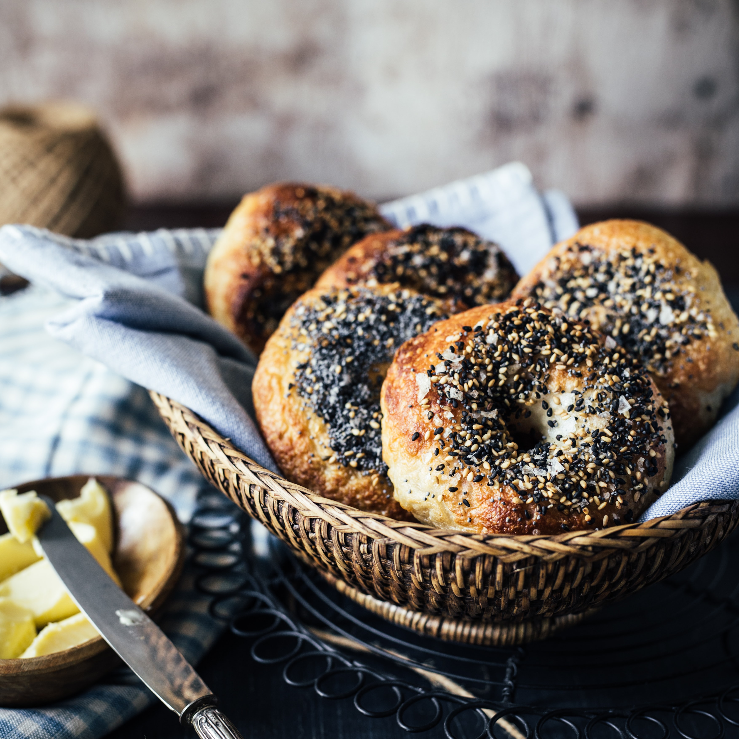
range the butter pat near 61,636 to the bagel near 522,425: 18 cm
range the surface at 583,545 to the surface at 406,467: 7 cm
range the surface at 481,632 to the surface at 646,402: 10 cm
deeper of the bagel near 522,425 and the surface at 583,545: the bagel near 522,425
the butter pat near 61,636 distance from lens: 36 cm
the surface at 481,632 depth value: 38 cm
